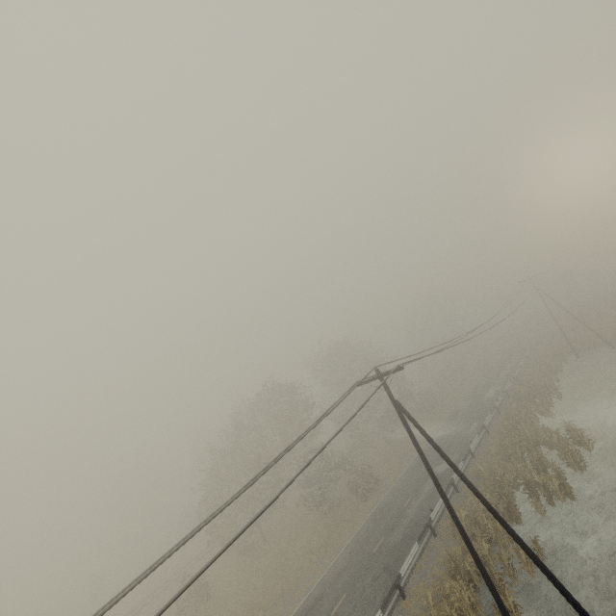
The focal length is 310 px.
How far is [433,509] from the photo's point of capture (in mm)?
22609

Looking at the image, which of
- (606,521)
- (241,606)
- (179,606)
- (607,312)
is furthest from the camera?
(607,312)

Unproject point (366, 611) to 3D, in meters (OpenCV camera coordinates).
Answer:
(3.34, 17.42, 17.67)

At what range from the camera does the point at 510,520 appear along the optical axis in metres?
19.1

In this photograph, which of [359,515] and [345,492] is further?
[345,492]

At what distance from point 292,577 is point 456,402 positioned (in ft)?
112

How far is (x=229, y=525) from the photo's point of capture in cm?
3206

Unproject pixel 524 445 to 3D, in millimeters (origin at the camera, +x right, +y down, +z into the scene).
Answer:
(16750, 10632, 23875)

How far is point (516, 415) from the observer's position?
2988cm

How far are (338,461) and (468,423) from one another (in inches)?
632

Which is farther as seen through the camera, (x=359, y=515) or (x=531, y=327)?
(x=531, y=327)

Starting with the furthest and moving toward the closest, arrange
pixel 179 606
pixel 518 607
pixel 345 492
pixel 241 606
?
1. pixel 345 492
2. pixel 179 606
3. pixel 241 606
4. pixel 518 607

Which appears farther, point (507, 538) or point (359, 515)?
point (359, 515)
